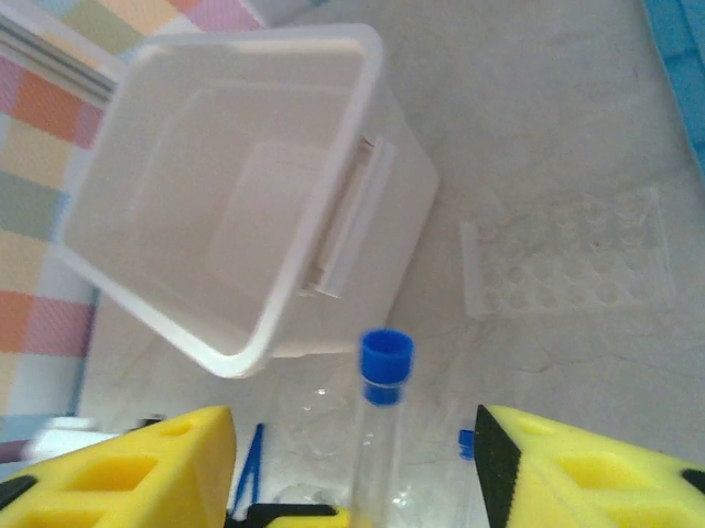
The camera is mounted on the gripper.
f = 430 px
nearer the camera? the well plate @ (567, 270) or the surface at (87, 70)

well plate @ (567, 270)

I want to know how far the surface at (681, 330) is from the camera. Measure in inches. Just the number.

11.1

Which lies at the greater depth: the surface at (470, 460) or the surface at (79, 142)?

surface at (79, 142)

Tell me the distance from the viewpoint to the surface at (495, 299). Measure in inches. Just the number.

13.9

